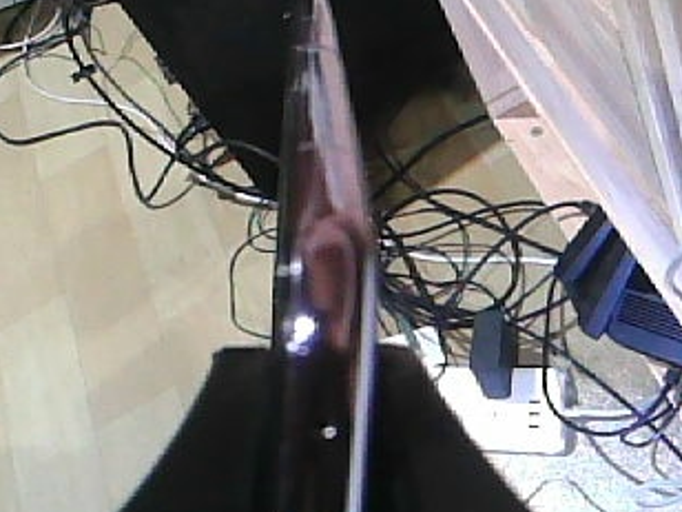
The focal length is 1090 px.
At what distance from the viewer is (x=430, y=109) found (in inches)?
58.78

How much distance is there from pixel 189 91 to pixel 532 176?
0.43 meters

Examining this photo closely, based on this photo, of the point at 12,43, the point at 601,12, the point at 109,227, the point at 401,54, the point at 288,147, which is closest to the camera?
the point at 288,147

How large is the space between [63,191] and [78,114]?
0.16 metres

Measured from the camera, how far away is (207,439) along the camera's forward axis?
0.09 metres

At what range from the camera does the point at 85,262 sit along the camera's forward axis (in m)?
1.60

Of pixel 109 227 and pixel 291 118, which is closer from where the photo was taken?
pixel 291 118

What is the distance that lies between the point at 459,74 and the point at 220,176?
378mm

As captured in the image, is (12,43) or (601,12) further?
(12,43)

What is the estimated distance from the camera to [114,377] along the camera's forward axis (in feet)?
4.82

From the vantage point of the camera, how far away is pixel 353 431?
0.291 ft

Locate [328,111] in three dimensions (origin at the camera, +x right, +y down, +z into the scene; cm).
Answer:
(-0.1, -1.6, 12.0)

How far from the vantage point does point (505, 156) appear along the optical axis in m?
1.41

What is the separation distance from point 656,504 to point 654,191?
635 millimetres

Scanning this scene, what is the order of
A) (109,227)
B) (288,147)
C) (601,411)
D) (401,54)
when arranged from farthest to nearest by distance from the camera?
(109,227) → (401,54) → (601,411) → (288,147)

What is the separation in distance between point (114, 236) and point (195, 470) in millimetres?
1552

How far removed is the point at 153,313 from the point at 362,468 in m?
1.44

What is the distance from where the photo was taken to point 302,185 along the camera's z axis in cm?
11.0

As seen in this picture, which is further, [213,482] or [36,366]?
[36,366]

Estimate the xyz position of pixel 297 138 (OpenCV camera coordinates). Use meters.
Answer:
(-0.005, -0.013, 0.115)

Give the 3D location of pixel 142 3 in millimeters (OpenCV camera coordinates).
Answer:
(-227, -289, 1221)

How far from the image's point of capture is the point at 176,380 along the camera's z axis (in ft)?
4.69

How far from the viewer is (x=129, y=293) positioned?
1.54 metres
